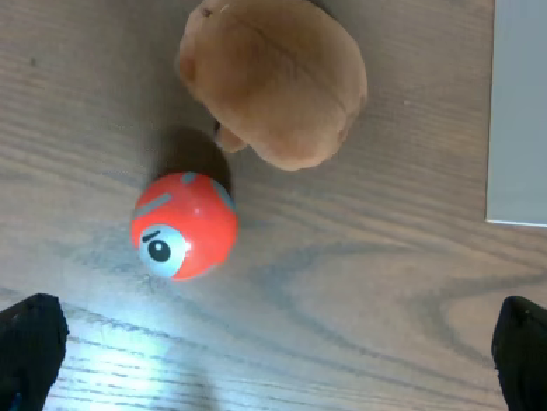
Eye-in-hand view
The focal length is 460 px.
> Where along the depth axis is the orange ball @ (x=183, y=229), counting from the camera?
22.7 centimeters
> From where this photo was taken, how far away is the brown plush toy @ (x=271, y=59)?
22.3 centimeters
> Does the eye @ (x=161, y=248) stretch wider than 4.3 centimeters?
No
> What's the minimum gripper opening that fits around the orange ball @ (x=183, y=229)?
5.5 centimeters
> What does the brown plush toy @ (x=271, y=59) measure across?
10.1 centimeters
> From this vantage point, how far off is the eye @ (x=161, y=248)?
22.9 centimeters
